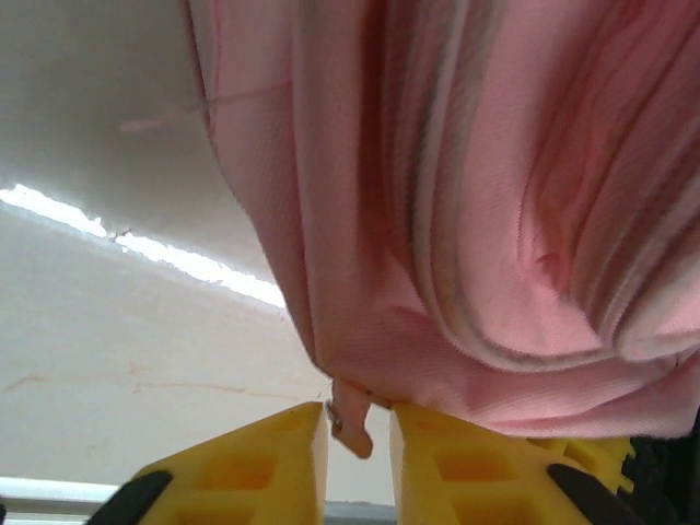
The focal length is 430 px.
Q: On which side, left or right, of the fingers is the pink bag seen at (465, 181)? Reply in plain English.
A: I'm going with right.
Q: Is it an upward or downward move in the gripper's image to point at the pink bag? Reply in plain English.
A: Needs to go up.
